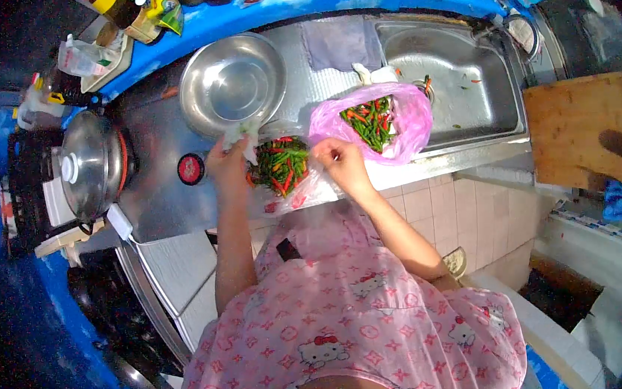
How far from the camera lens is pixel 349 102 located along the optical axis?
42.8 centimetres

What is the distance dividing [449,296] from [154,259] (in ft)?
3.445

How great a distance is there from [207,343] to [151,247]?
0.822 metres

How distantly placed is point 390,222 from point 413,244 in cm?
5.7

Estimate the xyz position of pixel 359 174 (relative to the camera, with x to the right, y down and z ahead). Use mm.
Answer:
(77, -32, 361)

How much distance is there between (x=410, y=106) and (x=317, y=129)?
25.5 centimetres

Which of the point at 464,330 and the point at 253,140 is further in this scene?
the point at 253,140

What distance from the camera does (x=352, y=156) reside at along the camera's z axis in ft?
1.149

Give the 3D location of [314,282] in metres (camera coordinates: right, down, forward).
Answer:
(0.005, 0.128, 0.316)

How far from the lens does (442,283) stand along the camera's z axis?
31.2 centimetres

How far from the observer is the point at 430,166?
565 mm

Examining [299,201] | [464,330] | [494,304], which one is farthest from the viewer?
[299,201]

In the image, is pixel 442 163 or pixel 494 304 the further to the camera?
pixel 442 163

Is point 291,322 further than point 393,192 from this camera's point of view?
No

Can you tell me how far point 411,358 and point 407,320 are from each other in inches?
1.95

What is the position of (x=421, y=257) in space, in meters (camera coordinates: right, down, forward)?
(0.186, 0.107, 0.341)

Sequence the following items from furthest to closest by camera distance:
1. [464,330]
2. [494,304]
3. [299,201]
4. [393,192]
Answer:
[393,192], [299,201], [494,304], [464,330]

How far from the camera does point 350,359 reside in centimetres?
18.3

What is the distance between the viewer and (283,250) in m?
0.448

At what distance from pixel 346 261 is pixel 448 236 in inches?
58.09

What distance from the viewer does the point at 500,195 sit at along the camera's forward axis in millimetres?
1358

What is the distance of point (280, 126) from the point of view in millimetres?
528

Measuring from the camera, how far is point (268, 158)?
53.6cm
